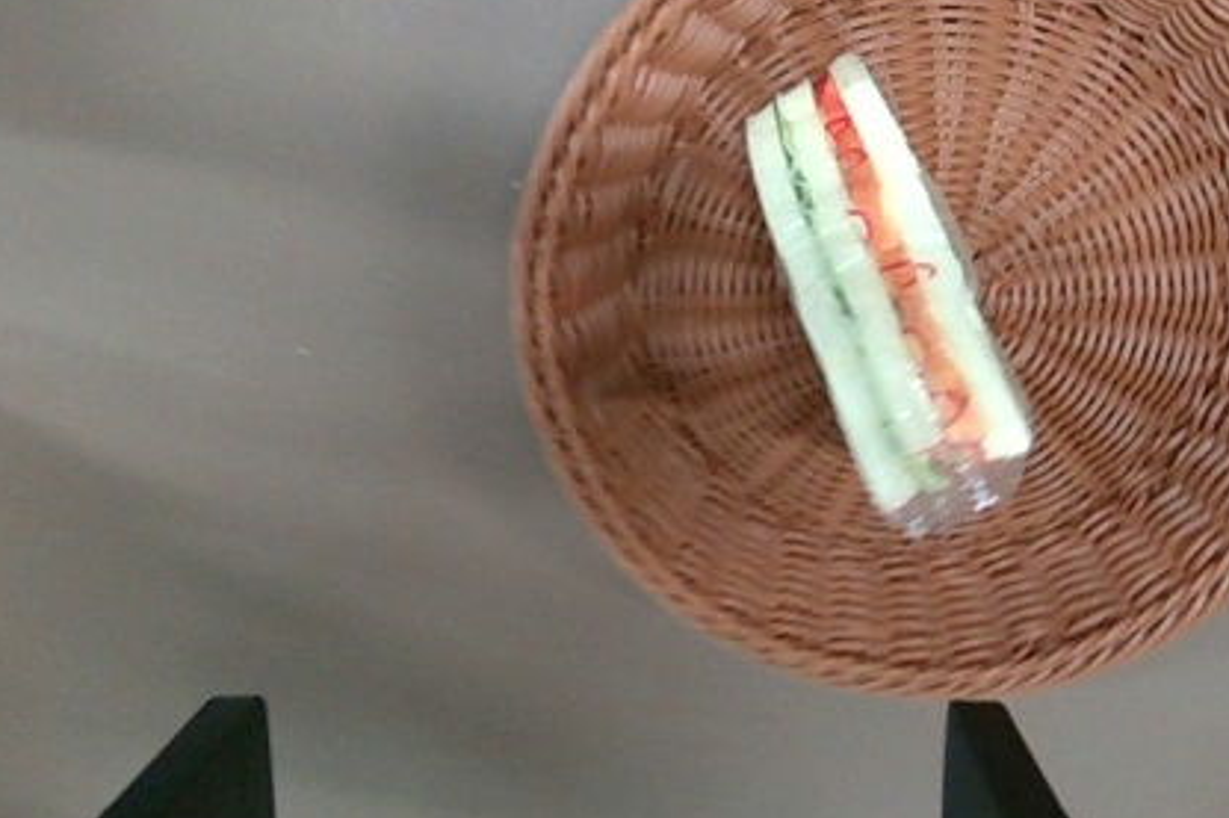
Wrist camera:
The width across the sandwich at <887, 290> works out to 5.2 centimeters.
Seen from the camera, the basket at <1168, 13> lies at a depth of 37.3 centimeters.
